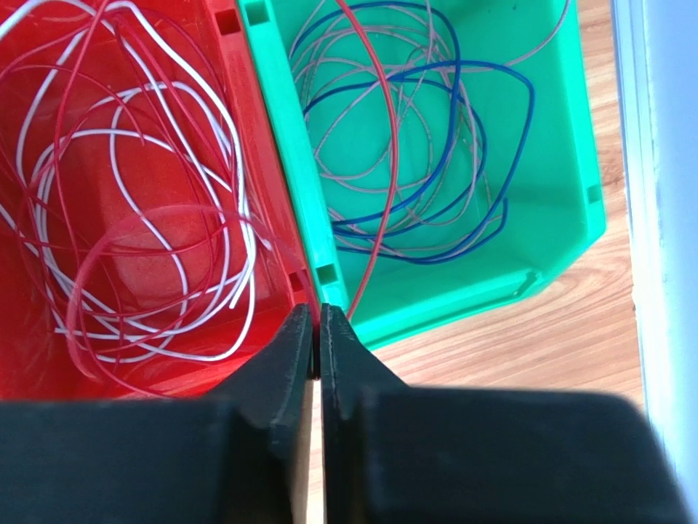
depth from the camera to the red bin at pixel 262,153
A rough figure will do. about 16 cm
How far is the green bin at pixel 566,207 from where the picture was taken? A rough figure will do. about 20 cm
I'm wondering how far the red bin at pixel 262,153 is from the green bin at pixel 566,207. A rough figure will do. about 13 cm
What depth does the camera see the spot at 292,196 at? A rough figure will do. about 16 cm
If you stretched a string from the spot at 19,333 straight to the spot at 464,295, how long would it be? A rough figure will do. about 19 cm
